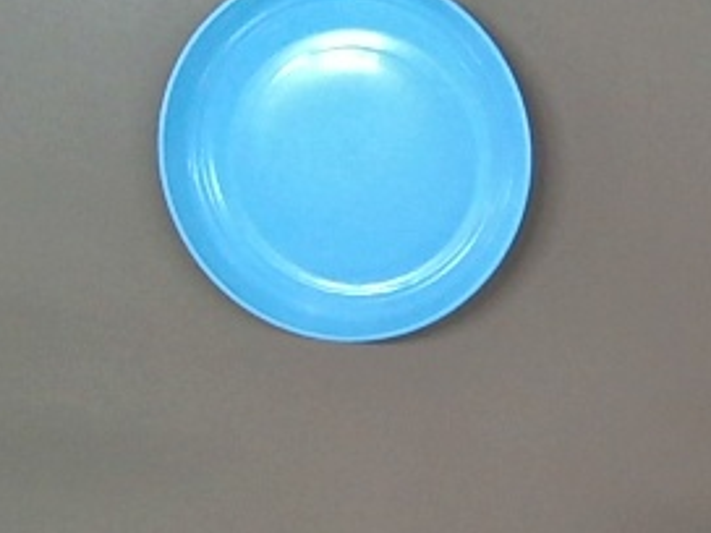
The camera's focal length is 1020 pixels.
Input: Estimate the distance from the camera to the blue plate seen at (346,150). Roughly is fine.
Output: 57 centimeters.
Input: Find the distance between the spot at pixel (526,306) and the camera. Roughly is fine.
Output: 56 centimeters.
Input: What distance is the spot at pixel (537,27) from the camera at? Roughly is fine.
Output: 54 centimeters.
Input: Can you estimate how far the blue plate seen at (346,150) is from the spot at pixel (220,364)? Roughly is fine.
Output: 14 centimeters.
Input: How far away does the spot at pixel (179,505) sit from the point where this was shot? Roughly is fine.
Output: 62 centimeters.
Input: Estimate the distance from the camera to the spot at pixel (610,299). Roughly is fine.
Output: 55 centimeters.
